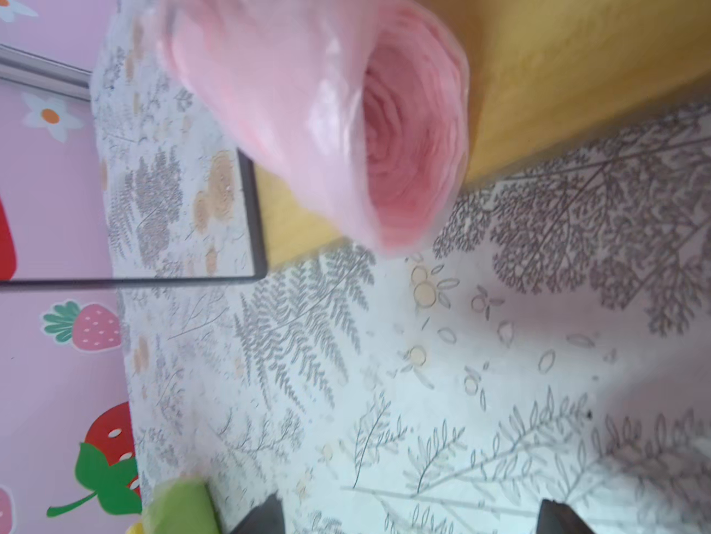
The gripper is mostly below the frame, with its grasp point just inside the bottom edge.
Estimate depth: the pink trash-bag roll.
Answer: 0.08 metres
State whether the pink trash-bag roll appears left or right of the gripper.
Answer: left
